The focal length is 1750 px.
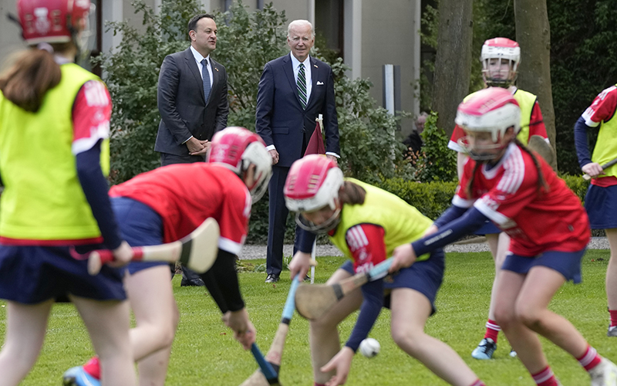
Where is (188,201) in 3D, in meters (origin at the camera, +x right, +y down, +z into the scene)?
(-0.53, 0.04, 7.68)

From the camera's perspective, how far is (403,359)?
10.3m

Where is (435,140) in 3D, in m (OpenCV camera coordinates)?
(2.18, -0.89, 29.95)

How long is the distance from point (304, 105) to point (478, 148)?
29.9 feet

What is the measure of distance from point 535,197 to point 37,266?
2614mm

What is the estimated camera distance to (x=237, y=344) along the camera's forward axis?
11266 millimetres

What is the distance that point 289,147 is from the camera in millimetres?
16469

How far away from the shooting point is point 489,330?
1021 cm

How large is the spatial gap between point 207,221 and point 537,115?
13.9 ft

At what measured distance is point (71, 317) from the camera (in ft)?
46.0

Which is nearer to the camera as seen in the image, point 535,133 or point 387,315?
point 535,133

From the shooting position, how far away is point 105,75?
26531 millimetres

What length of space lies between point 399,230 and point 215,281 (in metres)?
0.88

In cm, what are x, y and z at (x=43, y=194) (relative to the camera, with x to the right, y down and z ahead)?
(-92, 1, 608)

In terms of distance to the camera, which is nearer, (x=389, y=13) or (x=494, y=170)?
(x=494, y=170)

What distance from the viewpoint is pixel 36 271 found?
6.04m

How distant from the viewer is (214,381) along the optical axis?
9.35 metres

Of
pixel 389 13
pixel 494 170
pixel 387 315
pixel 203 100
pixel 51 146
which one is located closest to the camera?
pixel 51 146

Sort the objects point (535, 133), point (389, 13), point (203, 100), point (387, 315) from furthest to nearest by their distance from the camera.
point (389, 13) > point (203, 100) > point (387, 315) > point (535, 133)

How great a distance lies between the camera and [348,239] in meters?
7.65

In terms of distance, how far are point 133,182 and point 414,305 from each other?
4.54 ft

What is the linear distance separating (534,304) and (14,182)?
2567 mm

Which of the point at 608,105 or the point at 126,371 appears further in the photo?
the point at 608,105
